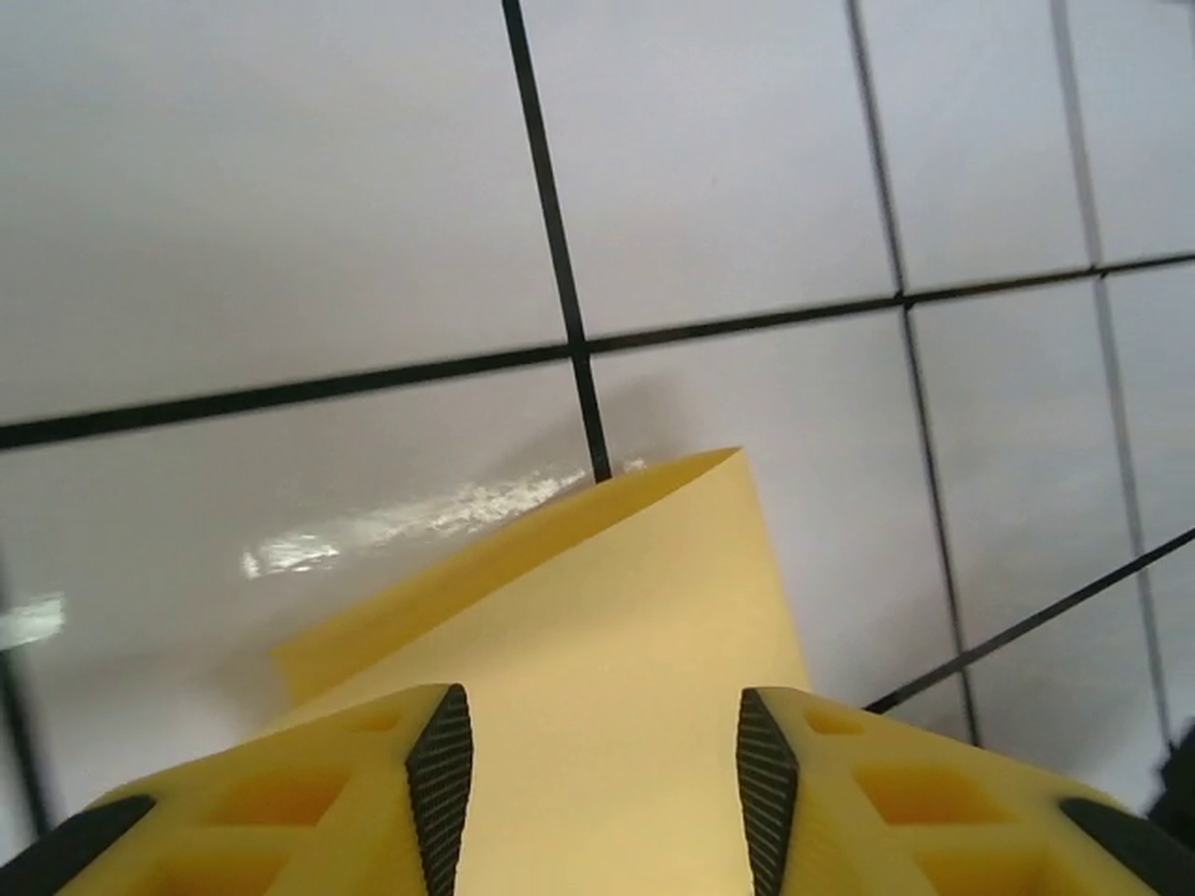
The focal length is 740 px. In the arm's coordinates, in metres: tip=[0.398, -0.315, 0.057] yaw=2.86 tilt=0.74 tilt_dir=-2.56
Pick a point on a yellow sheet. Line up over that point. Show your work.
Yellow sheet: pixel (604, 630)
Spot straight below the gripper: (476, 659)
Error right in the picture ≈ 0.026 m
Error up in the picture ≈ 0.004 m
Picture right, in the arm's axes = (cos(yaw), sin(yaw)) = (cos(2.86), sin(2.86)) = (-0.961, 0.278)
Picture up, in the arm's axes = (-sin(yaw), cos(yaw)) = (-0.278, -0.961)
Move = error right · picture right + error up · picture up = 0.026 · (-0.961, 0.278) + 0.004 · (-0.278, -0.961) = (-0.026, 0.003) m
Goal = tip + move = (0.398, -0.315) + (-0.026, 0.003) = (0.372, -0.312) m
Distance to move = √((-0.026)² + 0.003²) = 0.026 m
Lined up before the move (within 0.02 m)? 0.026 ≥ 0.02, so no
